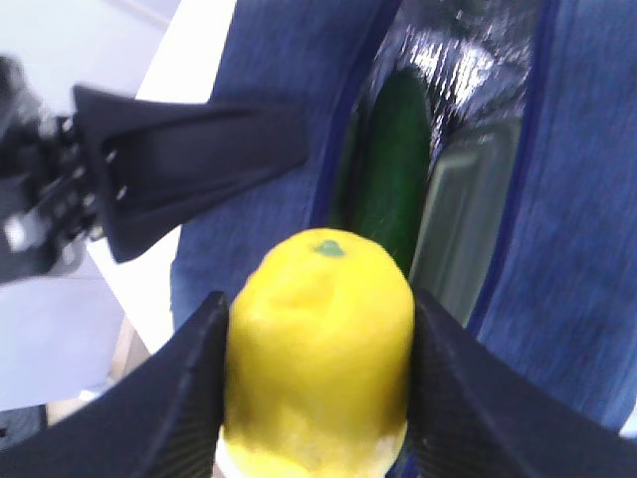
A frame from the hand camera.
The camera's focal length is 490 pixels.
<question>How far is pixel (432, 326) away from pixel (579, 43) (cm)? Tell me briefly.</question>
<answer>Between pixel (432, 326) and pixel (579, 43), the distance is 10.3 cm.</answer>
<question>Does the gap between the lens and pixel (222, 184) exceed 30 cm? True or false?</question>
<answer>False.</answer>
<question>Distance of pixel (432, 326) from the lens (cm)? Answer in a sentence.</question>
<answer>The estimated depth of pixel (432, 326) from the camera is 9.8 cm.</answer>
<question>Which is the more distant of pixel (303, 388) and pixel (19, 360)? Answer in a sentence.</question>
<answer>In terms of distance to the camera, between pixel (303, 388) and pixel (19, 360) the larger belongs to pixel (19, 360).</answer>
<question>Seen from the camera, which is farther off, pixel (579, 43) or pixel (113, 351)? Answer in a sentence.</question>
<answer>Measured from the camera, the farther of pixel (579, 43) and pixel (113, 351) is pixel (113, 351).</answer>
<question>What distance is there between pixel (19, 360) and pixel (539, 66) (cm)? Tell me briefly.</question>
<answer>The distance separating pixel (19, 360) and pixel (539, 66) is roughly 161.7 cm.</answer>
